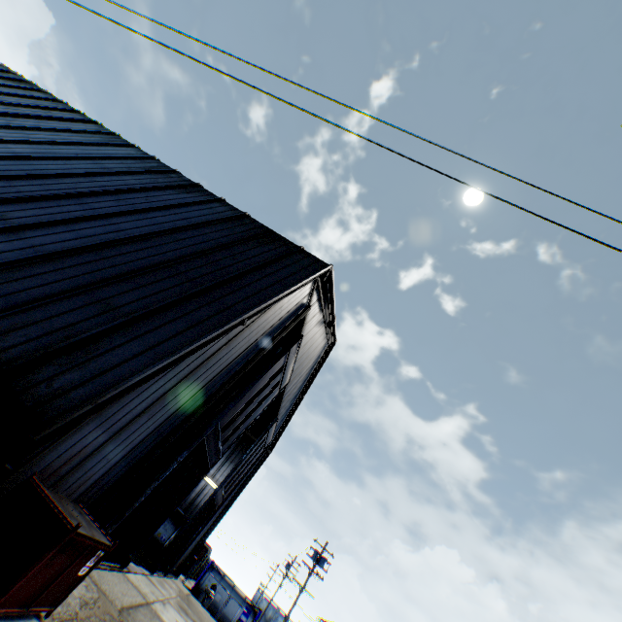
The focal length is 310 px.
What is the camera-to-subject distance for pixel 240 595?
31594mm

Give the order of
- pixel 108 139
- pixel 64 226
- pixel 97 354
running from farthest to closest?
pixel 108 139, pixel 64 226, pixel 97 354

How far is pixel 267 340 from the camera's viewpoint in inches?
465

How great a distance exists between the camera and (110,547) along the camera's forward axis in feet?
18.7

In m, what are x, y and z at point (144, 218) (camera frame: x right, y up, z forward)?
(-5.54, 3.09, 10.34)

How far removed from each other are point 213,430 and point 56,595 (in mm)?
6796

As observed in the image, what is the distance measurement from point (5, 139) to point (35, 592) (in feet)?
46.0

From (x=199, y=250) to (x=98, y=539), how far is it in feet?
24.5

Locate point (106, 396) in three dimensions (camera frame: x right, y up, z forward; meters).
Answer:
(-3.52, -1.46, 5.35)

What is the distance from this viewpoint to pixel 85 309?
673cm

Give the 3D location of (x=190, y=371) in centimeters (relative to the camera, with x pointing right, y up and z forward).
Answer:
(-316, -159, 812)

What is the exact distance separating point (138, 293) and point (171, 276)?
1.09 m

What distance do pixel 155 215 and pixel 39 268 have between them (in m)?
4.31

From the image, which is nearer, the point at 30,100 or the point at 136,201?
the point at 136,201

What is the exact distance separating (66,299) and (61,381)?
2.23 metres

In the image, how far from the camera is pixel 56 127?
13727 millimetres

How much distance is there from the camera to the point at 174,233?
10211mm

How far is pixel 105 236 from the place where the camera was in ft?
29.2

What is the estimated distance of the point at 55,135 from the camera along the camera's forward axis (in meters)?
13.1

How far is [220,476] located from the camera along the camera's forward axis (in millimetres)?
27750

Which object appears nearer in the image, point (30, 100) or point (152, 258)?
point (152, 258)

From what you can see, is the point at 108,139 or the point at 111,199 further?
the point at 108,139

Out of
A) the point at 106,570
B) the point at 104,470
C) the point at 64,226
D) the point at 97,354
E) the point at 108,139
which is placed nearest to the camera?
the point at 97,354
